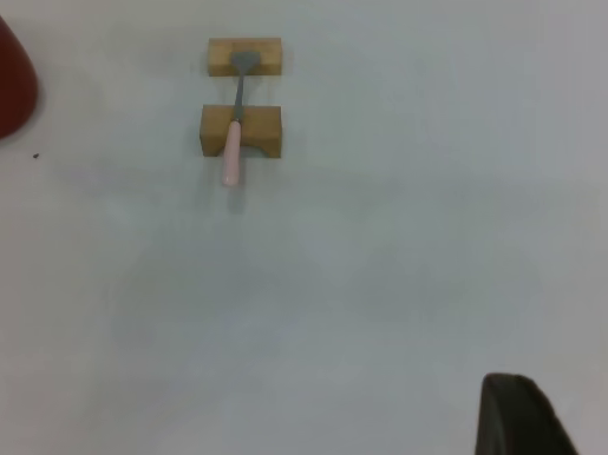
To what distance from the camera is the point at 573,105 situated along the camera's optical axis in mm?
595

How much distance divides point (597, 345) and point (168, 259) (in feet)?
0.99

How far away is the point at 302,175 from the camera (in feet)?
1.83

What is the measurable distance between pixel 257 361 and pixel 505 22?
1.231 feet

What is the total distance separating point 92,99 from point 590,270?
40.7cm

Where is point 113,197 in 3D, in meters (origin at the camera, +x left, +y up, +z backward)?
(0.144, 0.023, -0.544)

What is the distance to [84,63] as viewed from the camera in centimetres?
60.7

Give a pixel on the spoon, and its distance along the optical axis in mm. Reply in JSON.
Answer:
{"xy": [234, 133], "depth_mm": 529}

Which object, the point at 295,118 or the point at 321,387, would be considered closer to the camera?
the point at 321,387

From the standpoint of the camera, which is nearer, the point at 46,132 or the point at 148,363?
the point at 148,363

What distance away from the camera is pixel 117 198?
21.38 inches

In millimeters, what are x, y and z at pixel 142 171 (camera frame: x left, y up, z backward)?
(125, 44, -555)

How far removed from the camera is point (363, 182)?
21.83 inches

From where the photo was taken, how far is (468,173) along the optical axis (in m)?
0.56

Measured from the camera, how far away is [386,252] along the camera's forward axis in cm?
52.5

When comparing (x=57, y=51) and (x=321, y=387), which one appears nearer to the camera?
(x=321, y=387)

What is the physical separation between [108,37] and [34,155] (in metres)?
0.13

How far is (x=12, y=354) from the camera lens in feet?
1.58
